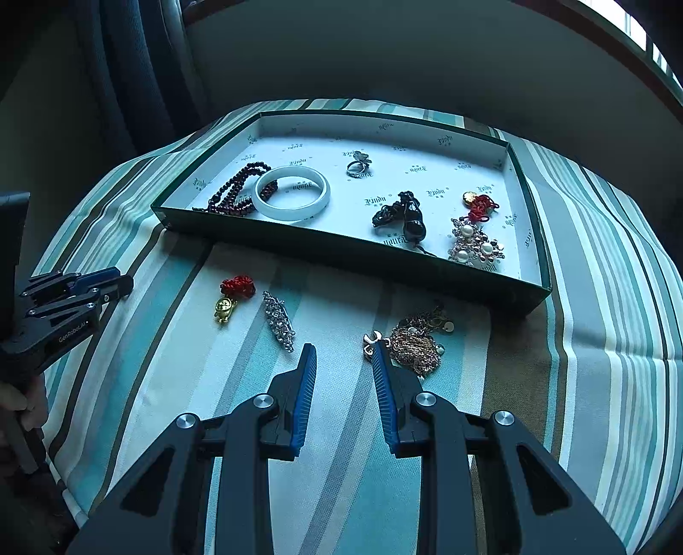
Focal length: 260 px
Query: What is the depth value of the spot at column 187, row 102? Round it. Say it as you would aloud.
Result: Sixty centimetres
Query: Looking at this photo, what's the depth of the spot at column 382, row 450? Round it. Say it as you would aloud.
Result: Twelve centimetres
Query: distance camera the spot at column 303, row 366
Round it. Say it as you would aloud.
Result: Ten centimetres
Query: I want to know how far the spot at column 153, row 172 is from the camera. Round it. Say it as you would aloud.
Result: Thirty-one centimetres
Query: From this vantage point, how far off is the spot at column 555, row 279? Round it. Say it as you would aloud.
Result: Seventeen centimetres
Query: Estimate the distance from the camera to the spot at column 416, row 493. Round it. Say it as you would aloud.
Result: Ten centimetres
